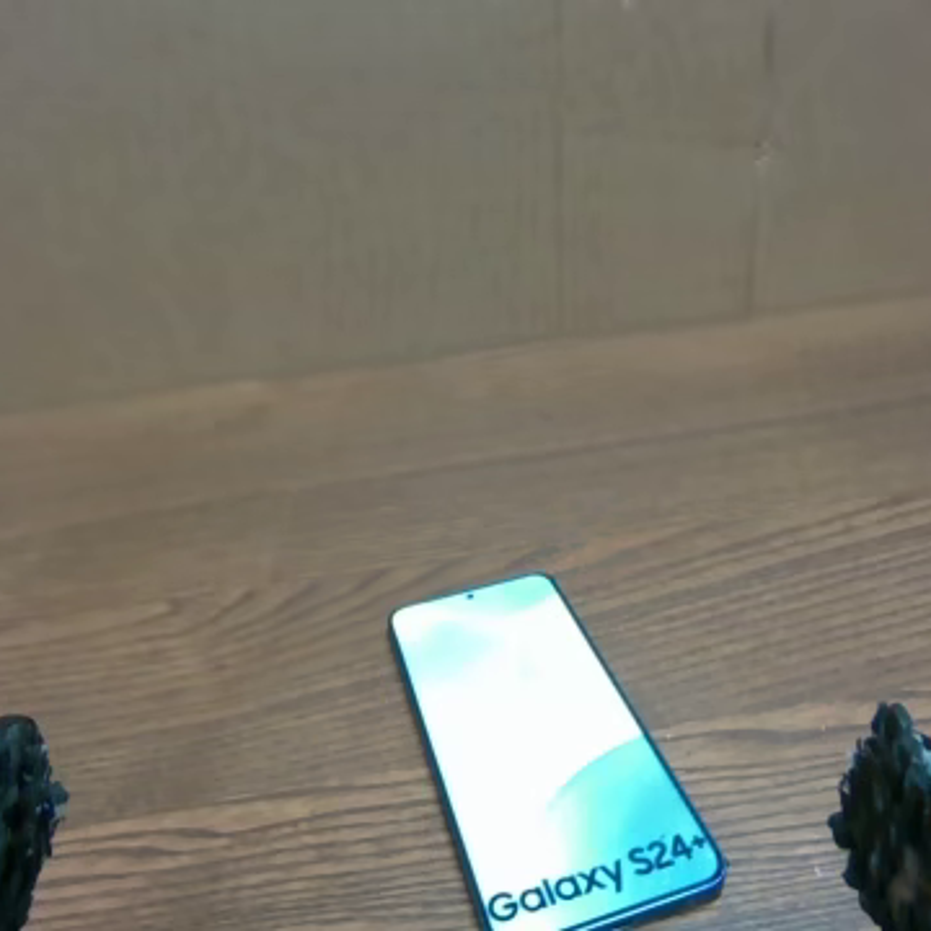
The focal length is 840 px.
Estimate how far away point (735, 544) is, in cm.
39.4
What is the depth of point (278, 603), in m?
0.384
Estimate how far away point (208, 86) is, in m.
0.505
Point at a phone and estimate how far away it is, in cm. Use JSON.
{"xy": [585, 844], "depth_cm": 25.8}
